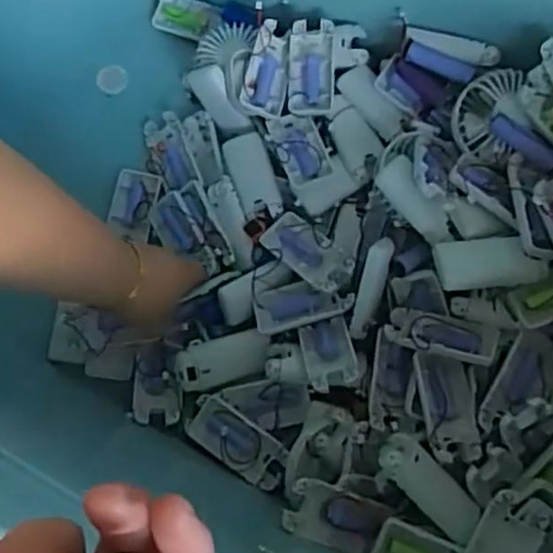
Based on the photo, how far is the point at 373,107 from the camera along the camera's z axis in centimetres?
66.8

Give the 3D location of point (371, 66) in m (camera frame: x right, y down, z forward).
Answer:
(0.096, -0.212, 0.688)

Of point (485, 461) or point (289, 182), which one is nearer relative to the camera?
point (485, 461)

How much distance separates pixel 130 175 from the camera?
2.396 feet

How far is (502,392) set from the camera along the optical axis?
22.45 inches

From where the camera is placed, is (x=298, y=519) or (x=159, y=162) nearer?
(x=298, y=519)

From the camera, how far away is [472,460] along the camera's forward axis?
551 millimetres

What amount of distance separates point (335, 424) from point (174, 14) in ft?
1.560

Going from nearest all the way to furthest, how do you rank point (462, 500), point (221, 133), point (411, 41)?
point (462, 500)
point (411, 41)
point (221, 133)

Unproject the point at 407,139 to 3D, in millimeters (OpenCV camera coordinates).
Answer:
(122, -127, 637)

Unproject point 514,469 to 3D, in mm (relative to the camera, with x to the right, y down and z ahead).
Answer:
(189, 153, 551)

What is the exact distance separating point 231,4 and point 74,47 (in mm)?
176

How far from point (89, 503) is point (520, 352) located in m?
0.452

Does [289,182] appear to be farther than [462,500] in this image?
Yes

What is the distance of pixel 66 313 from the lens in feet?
2.217

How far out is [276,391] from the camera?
639 millimetres

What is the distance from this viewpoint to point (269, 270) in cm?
65.8

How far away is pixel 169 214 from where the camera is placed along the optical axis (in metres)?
0.700

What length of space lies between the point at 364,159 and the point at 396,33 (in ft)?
0.414

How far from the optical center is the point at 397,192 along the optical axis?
604mm

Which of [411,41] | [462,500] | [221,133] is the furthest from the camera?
[221,133]

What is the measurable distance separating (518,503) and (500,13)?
394 mm
